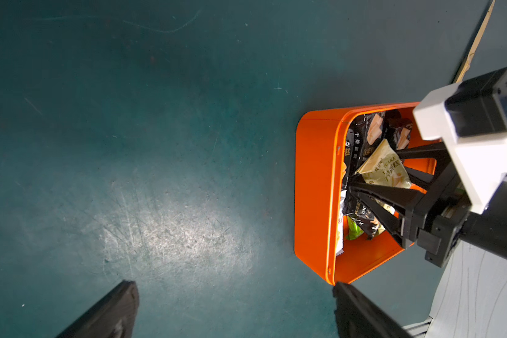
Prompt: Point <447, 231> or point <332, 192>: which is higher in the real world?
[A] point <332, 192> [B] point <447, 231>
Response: B

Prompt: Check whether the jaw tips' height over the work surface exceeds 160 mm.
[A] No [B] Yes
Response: A

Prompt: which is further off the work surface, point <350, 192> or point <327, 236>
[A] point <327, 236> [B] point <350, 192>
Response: A

